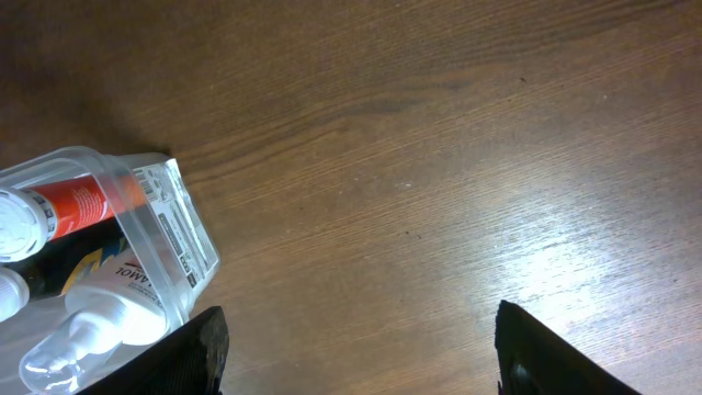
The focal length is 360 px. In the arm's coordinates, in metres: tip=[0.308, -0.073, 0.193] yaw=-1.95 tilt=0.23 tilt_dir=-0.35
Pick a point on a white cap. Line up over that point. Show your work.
White cap: at (23, 218)
Where the gripper would land: (350, 188)
Gap right in the picture ≈ -0.145 m
Gap up in the picture ≈ 0.011 m (as if seen from straight overhead; perspective puts the point's pixel below the landing spot)
Picture right, in the arm's axes = (cos(yaw), sin(yaw)) = (cos(-1.95), sin(-1.95)) = (-0.370, -0.929)
Picture up, in the arm's axes = (-sin(yaw), cos(yaw)) = (0.929, -0.370)
Move = gap right × picture right + gap up × picture up = -0.145 × (-0.370, -0.929) + 0.011 × (0.929, -0.370) = (0.064, 0.131) m
New position = tip + move = (0.308, -0.073) + (0.064, 0.131) = (0.372, 0.058) m
Length of the move = √(0.064² + 0.131²) = 0.146 m
Lined up before moving (within 0.02 m)? 0.146 ≥ 0.02, so no
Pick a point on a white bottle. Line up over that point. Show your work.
White bottle: at (113, 303)
Where the gripper would land: (350, 188)
Gap right in the picture ≈ -0.140 m
Gap up in the picture ≈ -0.052 m
Picture right, in the arm's axes = (cos(yaw), sin(yaw)) = (cos(-1.95), sin(-1.95)) = (-0.370, -0.929)
Picture up, in the arm's axes = (-sin(yaw), cos(yaw)) = (0.929, -0.370)
Move = gap right × picture right + gap up × picture up = -0.140 × (-0.370, -0.929) + (-0.052) × (0.929, -0.370) = (0.003, 0.149) m
New position = tip + move = (0.308, -0.073) + (0.003, 0.149) = (0.311, 0.076) m
Length of the move = √(0.003² + 0.149²) = 0.149 m
Lined up before moving (within 0.02 m)? 0.149 ≥ 0.02, so no
